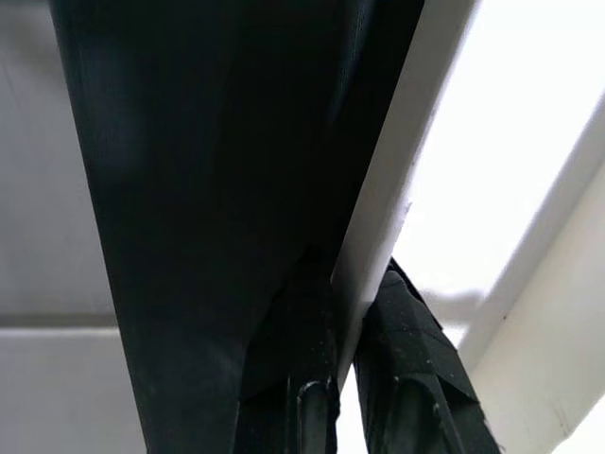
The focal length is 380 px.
Distance of point (x=217, y=167) from the lens? (Unit: inches)

3.4 inches.

Which is closer to the camera if you compare point (x=439, y=62) and point (x=486, y=292)?

Point (x=439, y=62).

camera to point (x=302, y=295) distance pls
(Unit: inches)

2.8 inches.

Estimate how far from the lens point (x=129, y=86) is. (Unit: inches)

3.2 inches.

Compute the norm of the vector from point (x=130, y=202) to point (x=439, y=62). (Unit: inches)

2.9 inches.

I'd like the distance from the camera to point (x=173, y=398). (Unit: inches)

5.0 inches.

